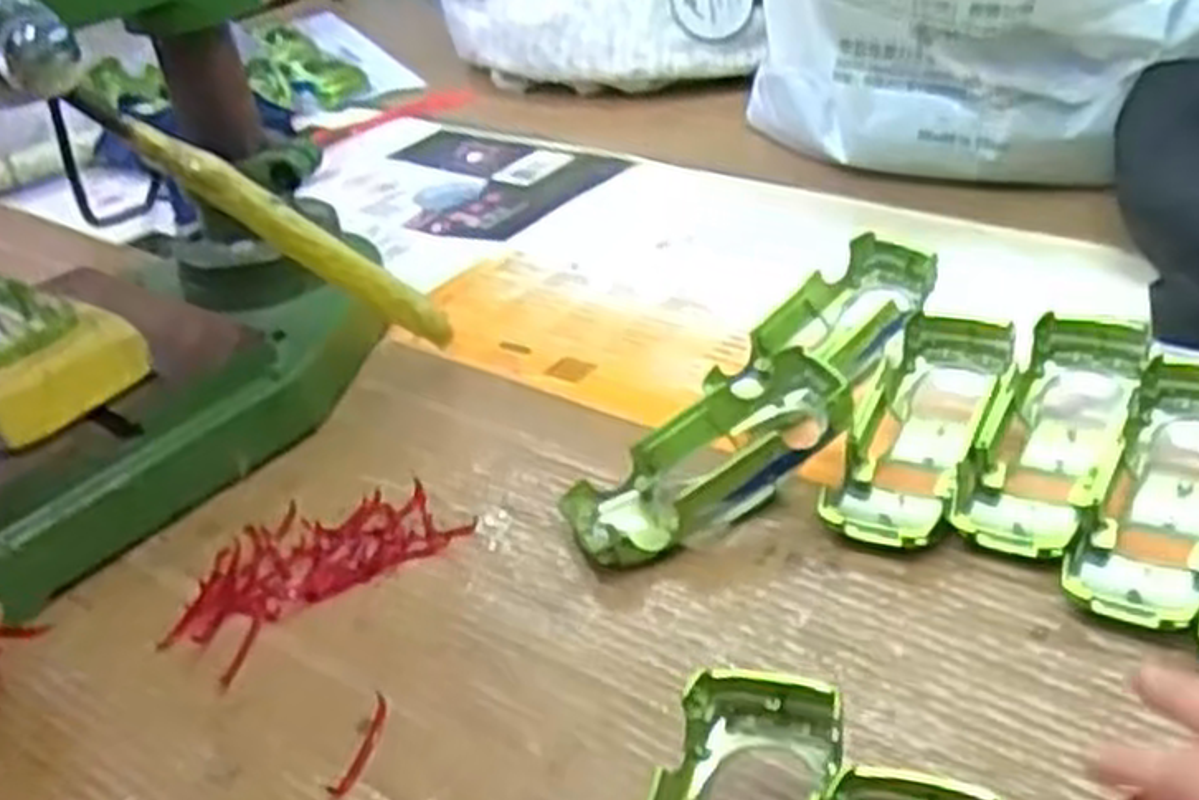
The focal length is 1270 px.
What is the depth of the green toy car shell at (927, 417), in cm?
56.5
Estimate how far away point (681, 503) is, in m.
0.536
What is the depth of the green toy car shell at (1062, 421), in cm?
54.6
